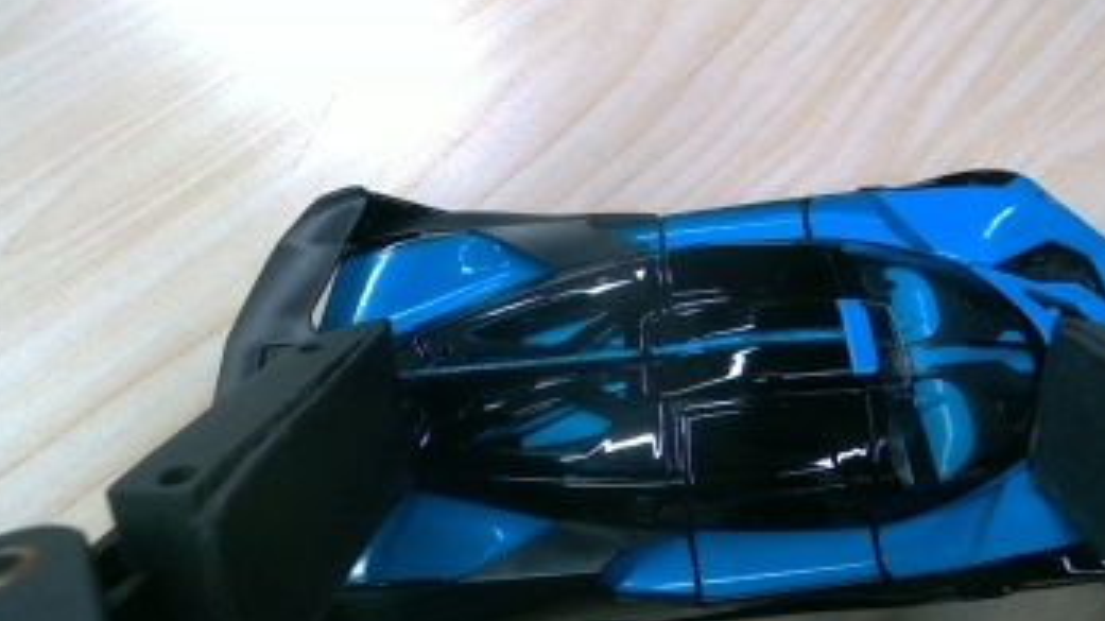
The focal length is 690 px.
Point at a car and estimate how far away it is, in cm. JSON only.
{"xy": [718, 390], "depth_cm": 9.3}
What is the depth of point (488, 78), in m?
0.167
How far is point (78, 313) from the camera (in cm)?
13.9
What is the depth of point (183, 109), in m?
0.165
